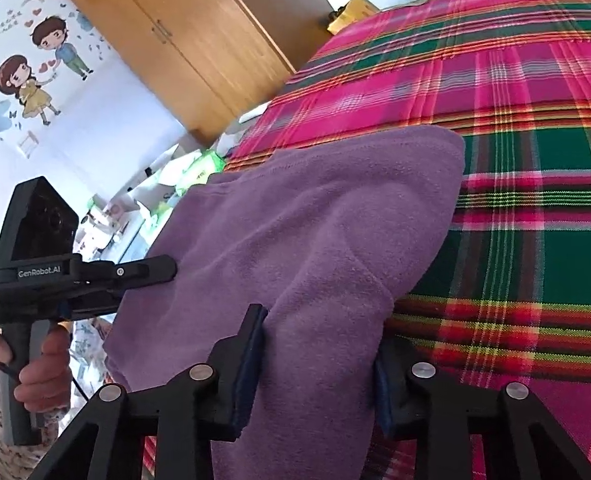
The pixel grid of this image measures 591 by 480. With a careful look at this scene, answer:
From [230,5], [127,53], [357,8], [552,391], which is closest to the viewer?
[552,391]

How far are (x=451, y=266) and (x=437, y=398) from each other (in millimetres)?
89

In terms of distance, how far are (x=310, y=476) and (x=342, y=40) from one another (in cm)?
57.7

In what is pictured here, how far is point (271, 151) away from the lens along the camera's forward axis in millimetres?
326

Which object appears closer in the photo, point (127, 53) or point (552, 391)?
point (552, 391)

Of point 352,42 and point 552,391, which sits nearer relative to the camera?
point 552,391

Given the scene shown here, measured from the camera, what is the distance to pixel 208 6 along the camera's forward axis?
0.85 meters

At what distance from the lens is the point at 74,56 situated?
3.508 ft

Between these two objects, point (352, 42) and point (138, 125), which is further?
point (138, 125)

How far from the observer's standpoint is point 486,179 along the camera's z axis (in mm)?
152

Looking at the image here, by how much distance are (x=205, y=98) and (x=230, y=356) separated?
1.43 m

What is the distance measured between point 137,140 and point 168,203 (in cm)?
96.1

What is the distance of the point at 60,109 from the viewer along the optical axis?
1.09 meters

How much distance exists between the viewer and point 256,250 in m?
0.14

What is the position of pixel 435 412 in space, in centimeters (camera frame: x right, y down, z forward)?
(3.2, 4.1, 6.1)

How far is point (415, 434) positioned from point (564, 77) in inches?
9.91

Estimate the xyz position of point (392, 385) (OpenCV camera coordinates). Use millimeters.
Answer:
(26, 39, 75)

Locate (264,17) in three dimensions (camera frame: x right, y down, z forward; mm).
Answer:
(-121, -764, 885)

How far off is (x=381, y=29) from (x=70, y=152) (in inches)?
56.17

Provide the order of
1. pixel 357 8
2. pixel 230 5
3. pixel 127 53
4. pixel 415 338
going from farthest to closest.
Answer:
pixel 127 53 → pixel 357 8 → pixel 230 5 → pixel 415 338

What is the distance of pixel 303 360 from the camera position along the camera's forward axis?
0.306ft

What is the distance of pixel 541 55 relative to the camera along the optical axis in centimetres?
17.0

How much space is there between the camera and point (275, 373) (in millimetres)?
96
